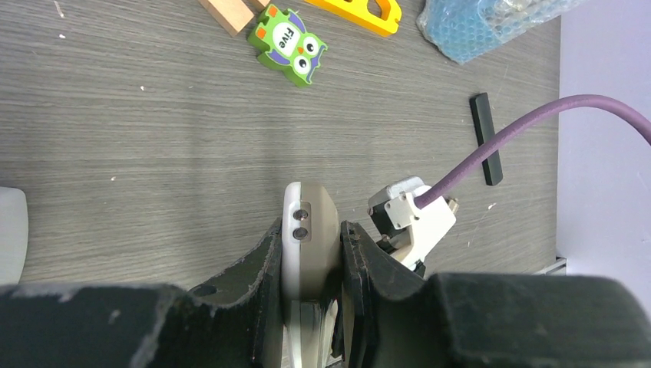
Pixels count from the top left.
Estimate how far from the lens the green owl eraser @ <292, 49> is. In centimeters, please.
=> 31.0
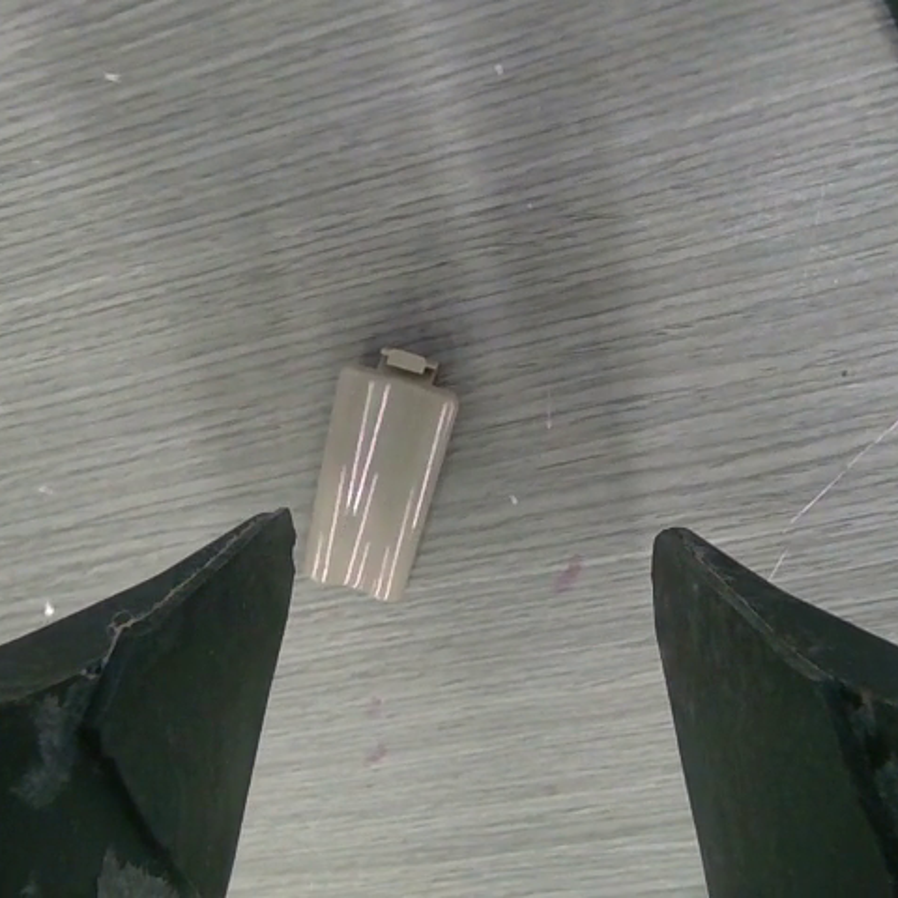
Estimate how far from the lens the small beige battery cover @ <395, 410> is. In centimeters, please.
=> 15.6
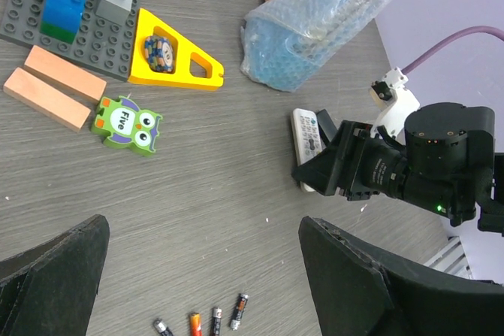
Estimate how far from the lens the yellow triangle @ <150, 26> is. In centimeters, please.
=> 39.4
